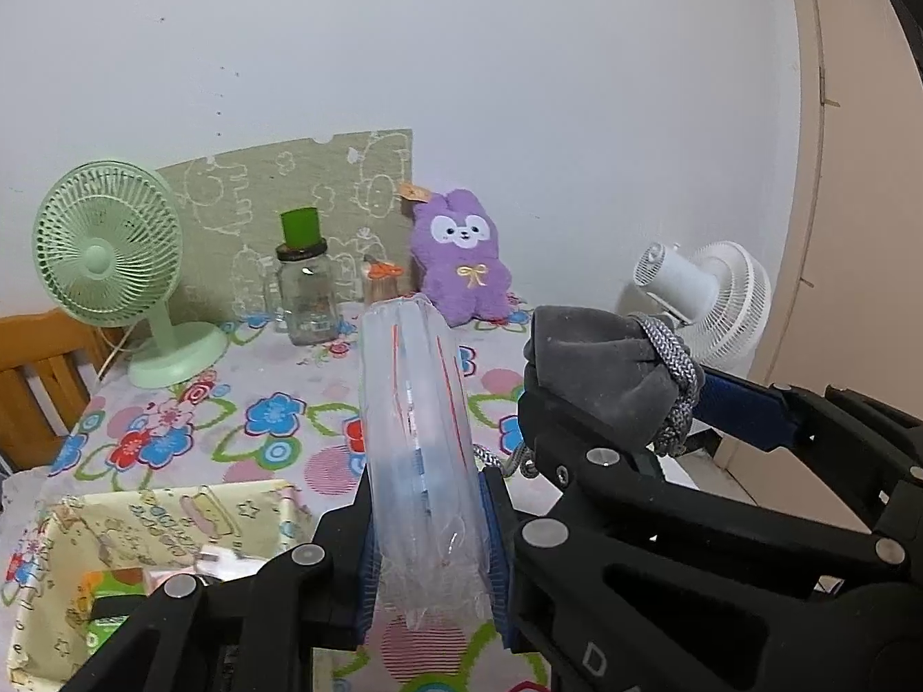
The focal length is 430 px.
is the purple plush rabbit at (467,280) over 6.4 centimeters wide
yep
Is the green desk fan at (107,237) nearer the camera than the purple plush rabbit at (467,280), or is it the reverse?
Of the green desk fan at (107,237) and the purple plush rabbit at (467,280), the camera is closer to the green desk fan.
